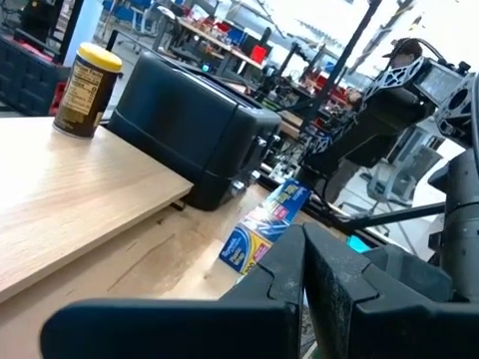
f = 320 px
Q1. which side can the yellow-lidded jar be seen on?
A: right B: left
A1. B: left

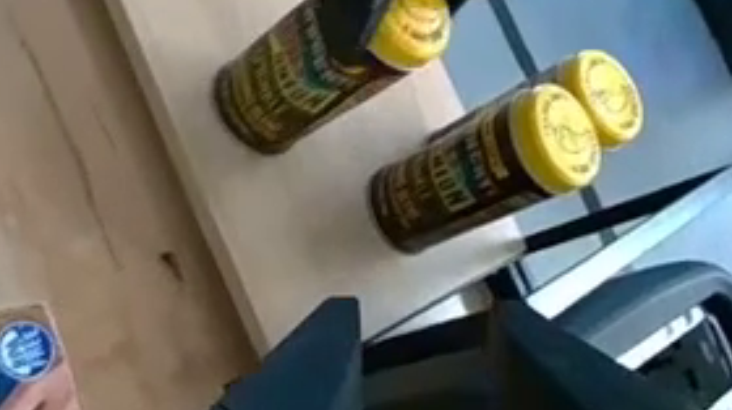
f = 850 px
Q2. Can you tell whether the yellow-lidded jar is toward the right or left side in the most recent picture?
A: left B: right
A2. B: right

